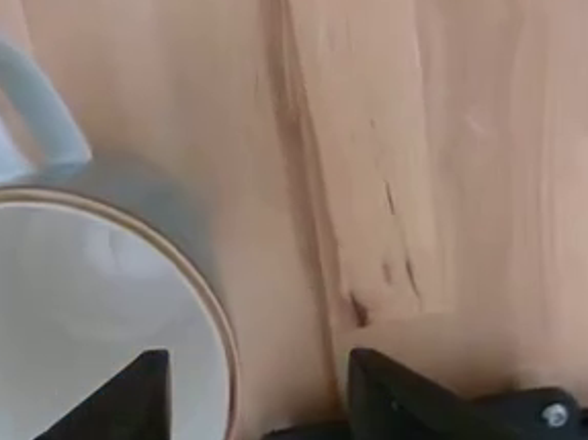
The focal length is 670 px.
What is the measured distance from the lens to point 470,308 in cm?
27.9

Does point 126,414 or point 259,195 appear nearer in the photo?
point 126,414

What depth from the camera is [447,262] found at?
0.27 m

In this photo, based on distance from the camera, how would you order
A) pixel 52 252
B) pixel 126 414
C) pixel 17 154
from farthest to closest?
1. pixel 52 252
2. pixel 17 154
3. pixel 126 414

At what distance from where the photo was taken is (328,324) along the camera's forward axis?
0.27 m

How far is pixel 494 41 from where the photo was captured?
0.839 feet

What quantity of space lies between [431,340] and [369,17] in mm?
130

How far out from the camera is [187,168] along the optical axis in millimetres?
253

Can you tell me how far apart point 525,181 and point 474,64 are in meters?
0.05

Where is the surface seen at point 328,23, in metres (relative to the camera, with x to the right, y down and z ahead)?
(0.011, -0.070, 0.247)

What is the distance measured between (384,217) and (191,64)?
0.09 m

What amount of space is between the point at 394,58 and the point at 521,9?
0.05 m

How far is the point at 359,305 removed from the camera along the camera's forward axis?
27.4 cm

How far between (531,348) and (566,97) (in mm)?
101

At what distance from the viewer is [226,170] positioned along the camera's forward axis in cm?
25.5

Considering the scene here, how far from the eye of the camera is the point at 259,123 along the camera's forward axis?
0.829 feet

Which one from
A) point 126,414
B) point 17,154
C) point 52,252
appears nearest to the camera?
point 126,414

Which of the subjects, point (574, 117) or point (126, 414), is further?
point (574, 117)

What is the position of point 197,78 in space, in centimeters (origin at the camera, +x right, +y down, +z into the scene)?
(-3.6, -5.2, 24.6)

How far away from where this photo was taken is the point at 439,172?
26.5 cm

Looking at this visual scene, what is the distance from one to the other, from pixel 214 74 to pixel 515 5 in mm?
110

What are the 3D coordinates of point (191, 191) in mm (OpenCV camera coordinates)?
(-40, -11, 255)

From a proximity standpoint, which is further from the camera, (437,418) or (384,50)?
(384,50)
